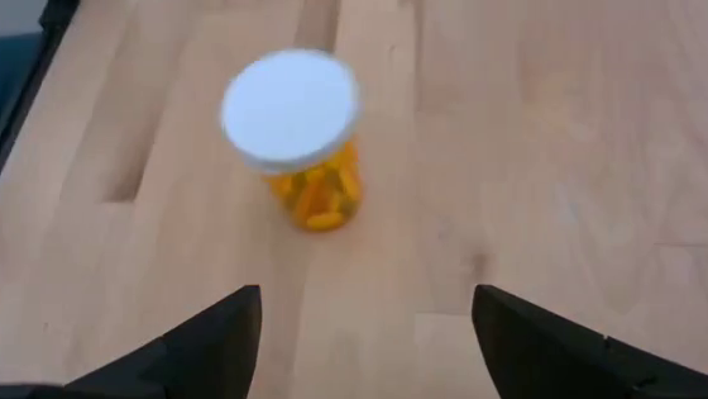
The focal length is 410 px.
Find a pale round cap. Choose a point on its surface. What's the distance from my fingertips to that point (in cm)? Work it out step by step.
Where the fingertips would meet: at (366, 299), depth ≈ 10.9 cm
Pale round cap: at (290, 107), depth ≈ 13.3 cm
Forward = object depth − fingertip depth = 13.3 − 10.9 = 2.4 cm
Right of the fingertips ≈ -2.3 cm
Down from the fingertips ≈ -5.8 cm
Distance = √(forward² + right² + down²) = √(2.4² + (-2.3)² + (-5.8)²) = 6.7 cm
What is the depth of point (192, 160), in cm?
21.4
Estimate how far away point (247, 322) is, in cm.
9.2
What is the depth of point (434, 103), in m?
0.201
